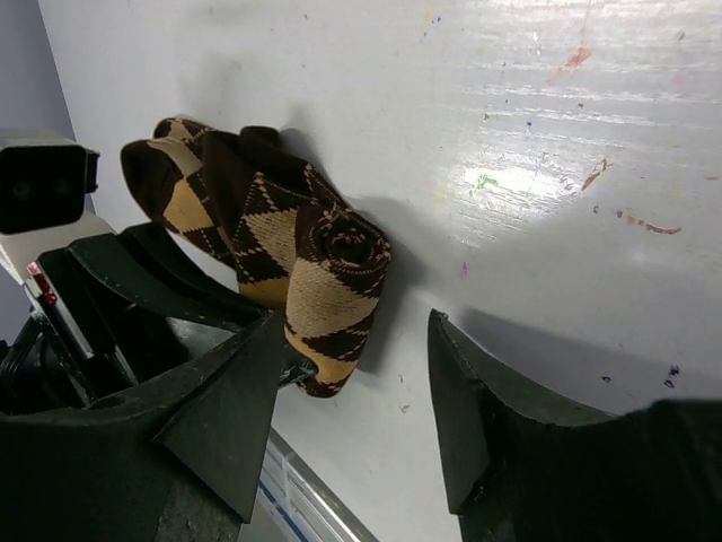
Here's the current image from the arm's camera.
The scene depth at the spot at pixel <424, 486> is 198mm.
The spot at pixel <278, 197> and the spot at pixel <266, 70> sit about 62mm from each other.
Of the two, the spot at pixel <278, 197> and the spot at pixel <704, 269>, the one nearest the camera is the spot at pixel <704, 269>.
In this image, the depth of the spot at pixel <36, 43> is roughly 515mm.
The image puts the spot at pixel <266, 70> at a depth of 194mm.
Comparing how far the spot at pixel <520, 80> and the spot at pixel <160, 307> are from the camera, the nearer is the spot at pixel <520, 80>.
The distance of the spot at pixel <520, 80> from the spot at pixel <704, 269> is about 61mm.
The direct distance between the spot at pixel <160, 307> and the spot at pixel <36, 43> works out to 522mm.
